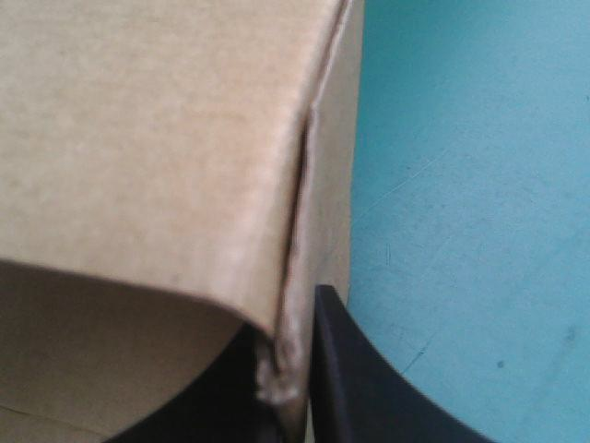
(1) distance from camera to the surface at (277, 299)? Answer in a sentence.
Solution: The z-distance from the camera to the surface at (277, 299) is 0.093 metres.
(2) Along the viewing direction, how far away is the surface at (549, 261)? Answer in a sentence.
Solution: Along the camera's viewing axis, the surface at (549, 261) is 0.231 metres out.
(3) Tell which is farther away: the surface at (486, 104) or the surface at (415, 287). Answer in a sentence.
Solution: Comparing the surface at (415, 287) and the surface at (486, 104), the more distant object is the surface at (486, 104).
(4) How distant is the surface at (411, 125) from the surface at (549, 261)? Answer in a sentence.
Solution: Taking depth into account, the surface at (549, 261) and the surface at (411, 125) are 0.105 metres apart.
